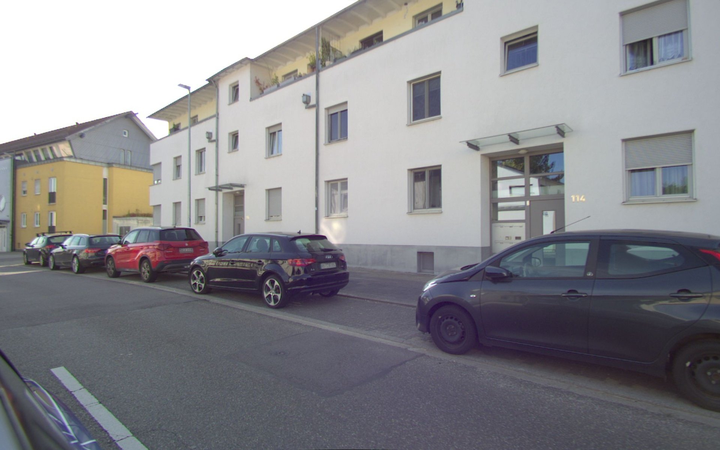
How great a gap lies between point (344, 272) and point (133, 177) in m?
34.9

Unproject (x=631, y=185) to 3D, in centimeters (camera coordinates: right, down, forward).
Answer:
(601, -80, 810)

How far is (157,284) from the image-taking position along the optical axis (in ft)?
33.5

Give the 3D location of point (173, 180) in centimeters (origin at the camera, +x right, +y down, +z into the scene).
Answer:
(-1118, -257, 2313)

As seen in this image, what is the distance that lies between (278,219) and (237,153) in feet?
15.3

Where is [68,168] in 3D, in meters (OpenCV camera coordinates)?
(-23.73, -4.45, 31.03)

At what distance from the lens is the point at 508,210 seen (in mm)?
11715

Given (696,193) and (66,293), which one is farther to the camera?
(66,293)

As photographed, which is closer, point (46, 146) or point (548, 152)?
point (548, 152)

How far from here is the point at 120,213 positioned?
34.1 meters

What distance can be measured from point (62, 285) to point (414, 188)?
10.4 meters

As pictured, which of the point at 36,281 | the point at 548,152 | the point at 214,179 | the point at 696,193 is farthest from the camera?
the point at 214,179

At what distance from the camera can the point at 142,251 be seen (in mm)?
10710

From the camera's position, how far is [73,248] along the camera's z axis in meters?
14.0

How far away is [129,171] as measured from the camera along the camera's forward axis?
34.9 metres

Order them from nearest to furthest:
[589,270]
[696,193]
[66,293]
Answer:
[589,270] → [696,193] → [66,293]

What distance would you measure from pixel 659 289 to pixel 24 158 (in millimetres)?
46953

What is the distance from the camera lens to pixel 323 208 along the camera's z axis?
14.3 metres

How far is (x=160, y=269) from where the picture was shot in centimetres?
1041

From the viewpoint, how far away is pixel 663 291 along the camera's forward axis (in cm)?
314

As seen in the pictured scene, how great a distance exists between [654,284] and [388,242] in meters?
9.06

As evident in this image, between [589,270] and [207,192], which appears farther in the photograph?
[207,192]

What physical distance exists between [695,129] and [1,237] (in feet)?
157
